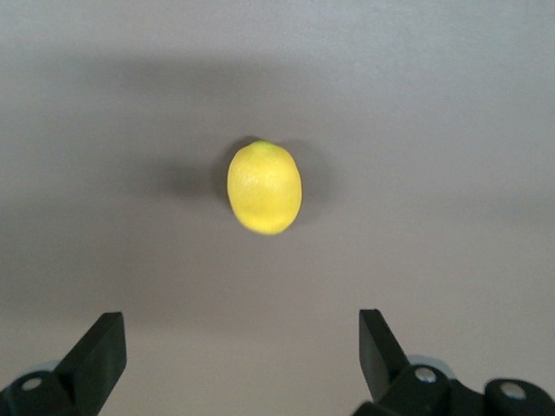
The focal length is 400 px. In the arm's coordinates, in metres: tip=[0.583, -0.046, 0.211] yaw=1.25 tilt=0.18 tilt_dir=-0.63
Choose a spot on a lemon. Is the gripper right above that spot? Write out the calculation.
Lemon: pixel (263, 173)
Going straight down, the gripper lands at: (264, 189)
Error right in the image ≈ -0.002 m
Error up in the image ≈ 0.012 m
Image right, in the arm's axes = (cos(yaw), sin(yaw)) = (cos(1.25), sin(1.25)) = (0.315, 0.949)
Image up, in the arm's axes = (-sin(yaw), cos(yaw)) = (-0.949, 0.315)
Move = error right × image right + error up × image up = -0.002 × (0.315, 0.949) + 0.012 × (-0.949, 0.315) = (-0.012, 0.002) m
Target = tip + move = (0.583, -0.046) + (-0.012, 0.002) = (0.571, -0.044) m
Length of the move = √((-0.012)² + 0.002²) = 0.012 m
Lined up (within 0.02 m)? 0.012 < 0.02, so yes
